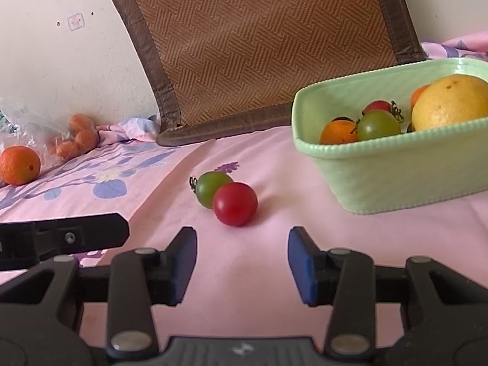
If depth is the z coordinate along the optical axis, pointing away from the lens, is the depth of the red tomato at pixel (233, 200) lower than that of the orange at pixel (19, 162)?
yes

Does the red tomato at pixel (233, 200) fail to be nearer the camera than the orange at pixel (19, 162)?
no

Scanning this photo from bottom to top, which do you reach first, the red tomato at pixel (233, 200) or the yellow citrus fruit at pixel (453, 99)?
the red tomato

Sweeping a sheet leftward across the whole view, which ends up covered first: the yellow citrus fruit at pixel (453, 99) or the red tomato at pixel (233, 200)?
the yellow citrus fruit

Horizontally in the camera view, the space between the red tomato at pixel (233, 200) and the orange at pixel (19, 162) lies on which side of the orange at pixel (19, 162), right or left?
right

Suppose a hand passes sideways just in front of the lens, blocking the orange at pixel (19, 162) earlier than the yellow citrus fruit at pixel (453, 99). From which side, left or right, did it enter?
left

